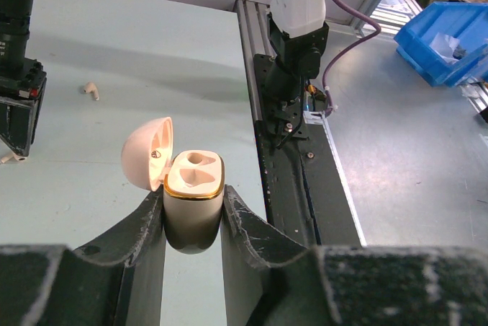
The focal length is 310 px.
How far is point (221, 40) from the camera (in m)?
0.614
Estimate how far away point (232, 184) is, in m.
0.420
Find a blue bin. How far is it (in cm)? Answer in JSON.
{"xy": [467, 21], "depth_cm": 72.6}
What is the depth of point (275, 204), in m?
0.412
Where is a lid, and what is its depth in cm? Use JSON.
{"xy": [147, 147], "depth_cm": 11.0}
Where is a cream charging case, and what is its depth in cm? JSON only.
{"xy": [189, 174], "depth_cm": 11.5}
